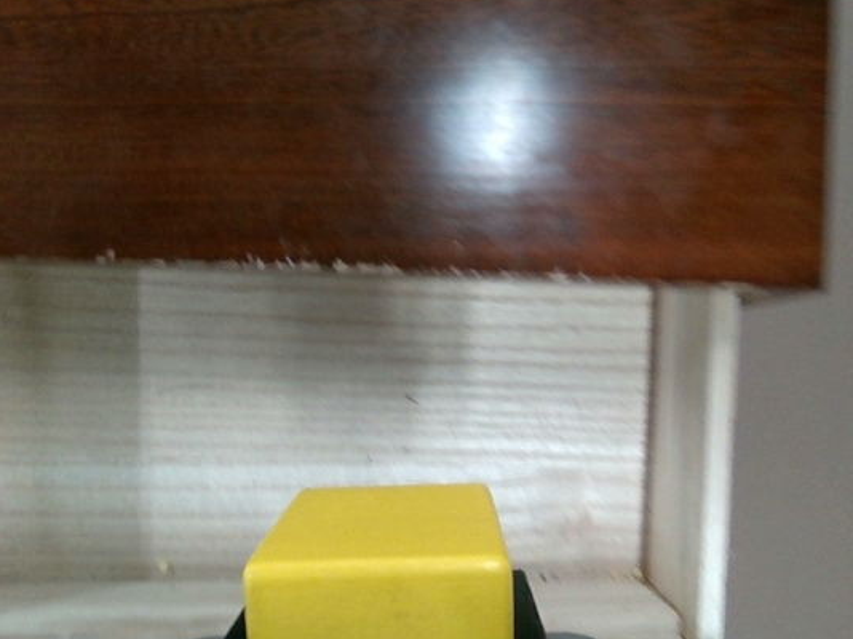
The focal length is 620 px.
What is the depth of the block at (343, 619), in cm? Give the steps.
Physical size: about 5.0 cm
Opposite edges: (246, 619), (511, 619)
Size in the image = 511 - 246 = 265 px
Distance from the camera = focal length * physical size / size in the image = 620 * 5.0 / 265 = 11.7 cm
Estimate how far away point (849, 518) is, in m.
0.399
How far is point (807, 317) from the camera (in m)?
0.370
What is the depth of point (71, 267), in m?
0.275
